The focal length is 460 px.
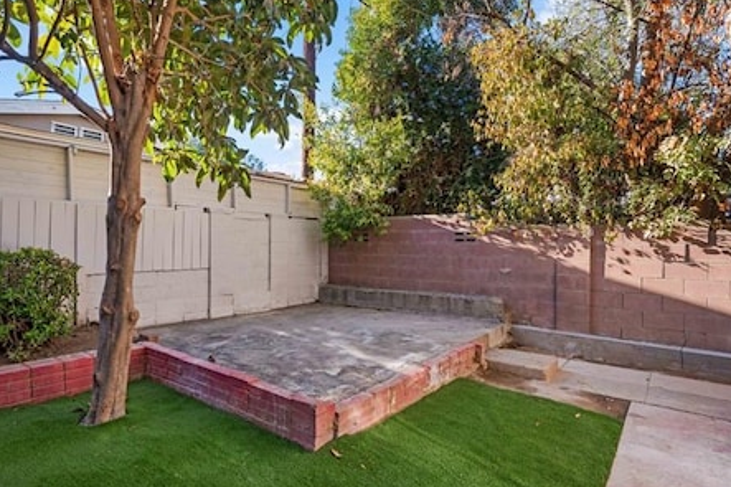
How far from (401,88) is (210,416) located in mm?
7596

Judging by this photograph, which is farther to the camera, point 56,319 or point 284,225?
point 284,225

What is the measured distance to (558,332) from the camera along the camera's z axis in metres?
7.02

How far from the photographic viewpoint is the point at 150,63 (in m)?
3.44

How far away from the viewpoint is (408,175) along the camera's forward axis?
30.9 feet

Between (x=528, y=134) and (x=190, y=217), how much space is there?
527 centimetres

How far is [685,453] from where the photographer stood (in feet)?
12.5

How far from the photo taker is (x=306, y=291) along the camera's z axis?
933cm

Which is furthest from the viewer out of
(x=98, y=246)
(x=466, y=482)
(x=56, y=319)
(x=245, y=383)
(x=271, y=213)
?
(x=271, y=213)

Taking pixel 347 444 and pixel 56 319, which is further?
pixel 56 319

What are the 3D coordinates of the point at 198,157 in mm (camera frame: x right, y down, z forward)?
(-1631, -836, 4468)

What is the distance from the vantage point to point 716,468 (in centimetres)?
361

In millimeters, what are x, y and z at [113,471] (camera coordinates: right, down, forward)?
(-1609, 1448, 2871)

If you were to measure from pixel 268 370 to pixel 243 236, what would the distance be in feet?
13.1

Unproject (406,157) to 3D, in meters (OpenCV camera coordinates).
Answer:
(0.76, -1.62, 8.76)

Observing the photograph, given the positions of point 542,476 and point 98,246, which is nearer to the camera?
point 542,476

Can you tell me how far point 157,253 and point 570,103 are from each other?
6331 millimetres

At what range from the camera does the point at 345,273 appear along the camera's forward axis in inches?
375

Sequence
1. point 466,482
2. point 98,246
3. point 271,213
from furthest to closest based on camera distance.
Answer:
point 271,213 → point 98,246 → point 466,482

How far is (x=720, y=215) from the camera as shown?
615cm

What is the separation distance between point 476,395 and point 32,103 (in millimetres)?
9967

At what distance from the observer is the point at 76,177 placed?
19.5 ft

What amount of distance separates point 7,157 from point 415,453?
5.57 metres
